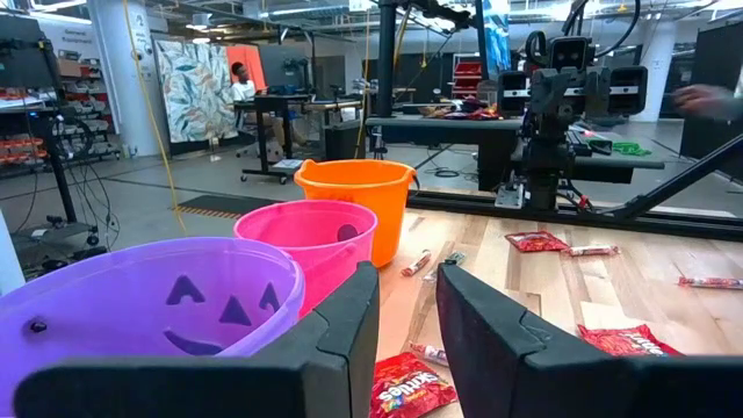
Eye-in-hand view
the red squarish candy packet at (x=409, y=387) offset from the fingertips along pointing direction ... 14 centimeters
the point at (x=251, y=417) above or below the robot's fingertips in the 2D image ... below
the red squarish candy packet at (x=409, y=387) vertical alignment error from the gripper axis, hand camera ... down 18 centimeters
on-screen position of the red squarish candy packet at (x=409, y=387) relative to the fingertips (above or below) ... below
